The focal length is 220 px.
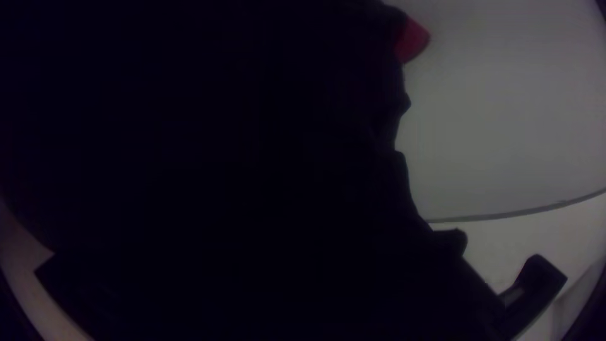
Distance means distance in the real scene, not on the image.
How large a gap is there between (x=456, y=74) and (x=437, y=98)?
0.07 meters

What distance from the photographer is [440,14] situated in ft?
0.91

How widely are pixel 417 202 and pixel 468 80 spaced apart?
33.9cm

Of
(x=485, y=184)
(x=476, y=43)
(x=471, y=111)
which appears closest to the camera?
(x=476, y=43)

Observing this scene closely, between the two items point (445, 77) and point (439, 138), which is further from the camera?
point (439, 138)

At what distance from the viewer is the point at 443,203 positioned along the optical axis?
46.9 cm

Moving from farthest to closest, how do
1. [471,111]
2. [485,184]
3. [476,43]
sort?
1. [485,184]
2. [471,111]
3. [476,43]

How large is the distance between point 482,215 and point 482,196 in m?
0.07

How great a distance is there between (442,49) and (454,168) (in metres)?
0.27

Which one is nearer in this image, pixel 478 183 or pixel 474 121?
pixel 474 121

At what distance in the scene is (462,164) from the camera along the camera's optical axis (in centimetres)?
39.6

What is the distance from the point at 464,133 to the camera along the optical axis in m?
0.36

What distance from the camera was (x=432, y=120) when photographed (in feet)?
1.28

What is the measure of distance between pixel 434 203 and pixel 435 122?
23.0 centimetres

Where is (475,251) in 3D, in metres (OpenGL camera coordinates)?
(0.546, -0.337, -0.461)

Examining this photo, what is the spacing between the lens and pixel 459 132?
36.9 centimetres

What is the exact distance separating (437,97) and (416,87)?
4.7 cm

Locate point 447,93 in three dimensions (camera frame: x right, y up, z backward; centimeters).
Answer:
(28.0, 10.0, -34.7)

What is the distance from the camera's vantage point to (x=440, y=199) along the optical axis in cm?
46.8

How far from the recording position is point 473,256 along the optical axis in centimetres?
47.2

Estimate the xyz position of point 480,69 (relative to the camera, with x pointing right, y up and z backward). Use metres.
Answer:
(0.331, 0.142, -0.286)

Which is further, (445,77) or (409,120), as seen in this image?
(409,120)

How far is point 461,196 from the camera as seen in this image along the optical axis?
432 millimetres
